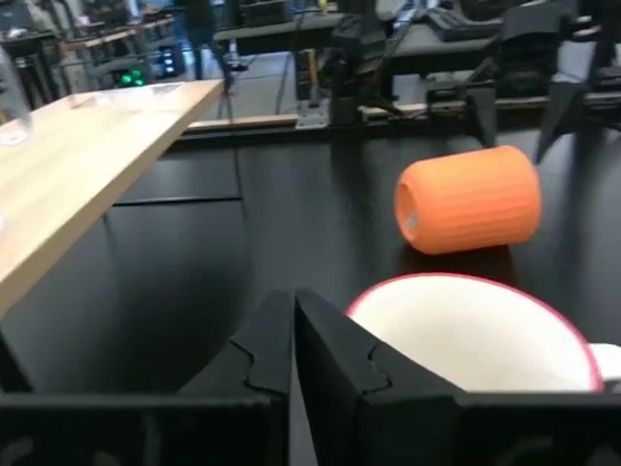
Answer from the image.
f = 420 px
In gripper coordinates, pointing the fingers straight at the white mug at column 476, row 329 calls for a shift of 7 centimeters to the right and 3 centimeters down.
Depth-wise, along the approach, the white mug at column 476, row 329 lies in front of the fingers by 4 centimeters.
